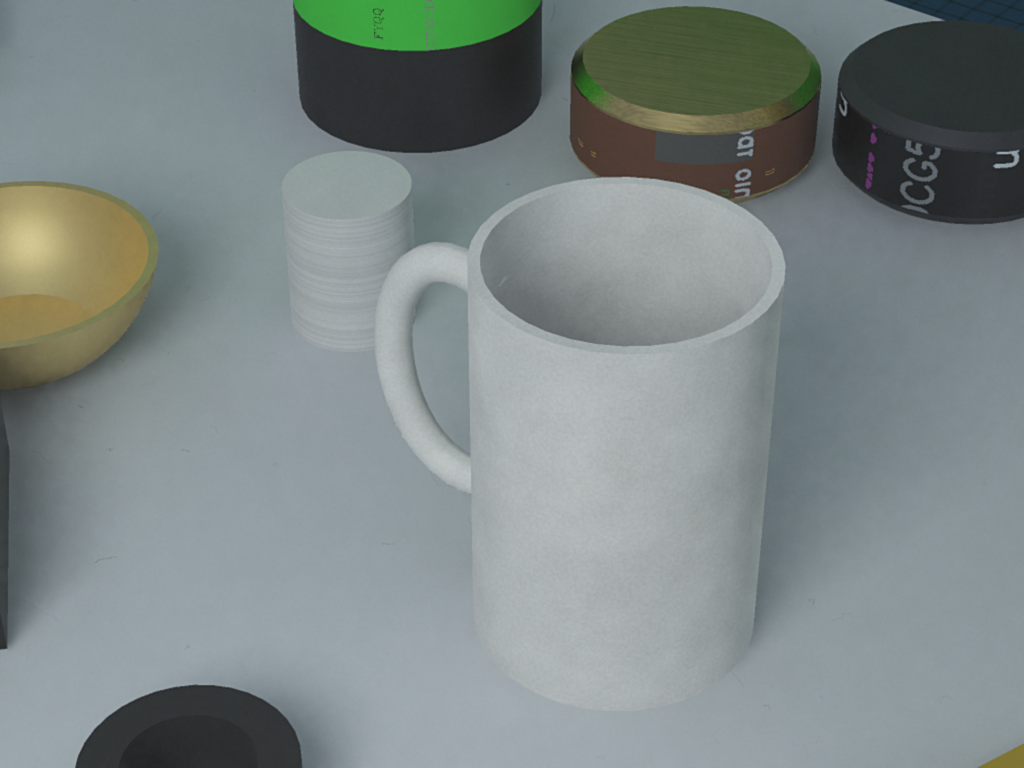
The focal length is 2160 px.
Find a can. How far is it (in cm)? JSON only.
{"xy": [695, 101], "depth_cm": 70.9}
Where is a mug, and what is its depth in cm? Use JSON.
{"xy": [605, 433], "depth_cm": 48.5}
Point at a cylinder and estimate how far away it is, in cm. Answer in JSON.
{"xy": [343, 243], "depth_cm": 63.4}
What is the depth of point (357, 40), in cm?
73.0
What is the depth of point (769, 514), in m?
0.597
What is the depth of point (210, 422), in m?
0.630
